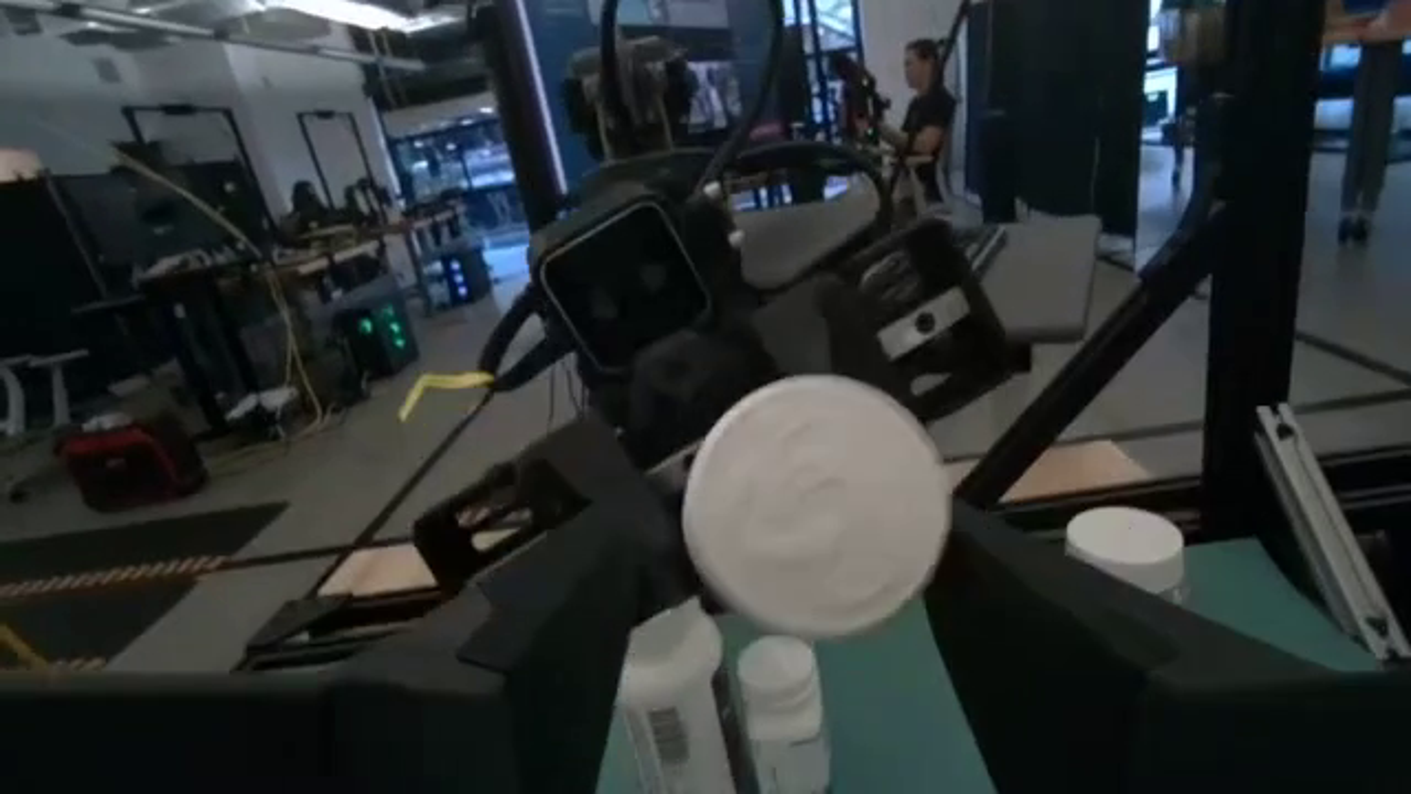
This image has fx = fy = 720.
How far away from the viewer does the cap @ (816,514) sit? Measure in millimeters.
Approx. 93mm
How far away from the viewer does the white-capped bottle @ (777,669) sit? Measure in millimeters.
Approx. 348mm
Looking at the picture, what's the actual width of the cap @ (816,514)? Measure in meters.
Approx. 0.033m
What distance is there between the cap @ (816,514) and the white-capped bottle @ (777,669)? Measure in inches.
Approx. 11.0in
